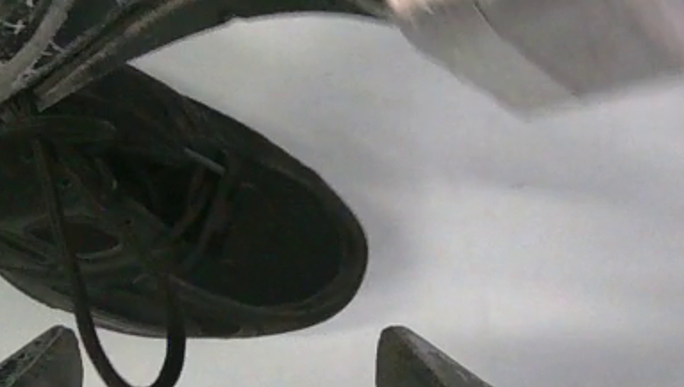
So how far is the point at (645, 254) from the shoe near (215, 234), in meters? Reply in plain English. Write 'skip' for anything that's not in the picture.
Answer:
Straight line: 0.308 m.
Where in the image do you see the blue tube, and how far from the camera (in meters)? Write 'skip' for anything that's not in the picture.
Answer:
skip
